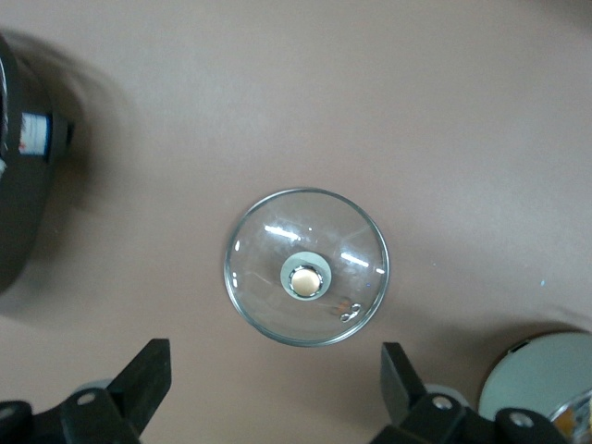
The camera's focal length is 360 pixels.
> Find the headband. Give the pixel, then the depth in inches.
I can't spot any headband.
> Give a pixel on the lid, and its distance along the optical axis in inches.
column 307, row 267, 18.7 inches
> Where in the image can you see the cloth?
I can't spot any cloth.
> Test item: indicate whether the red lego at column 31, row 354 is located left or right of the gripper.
I can't find the red lego in this picture.
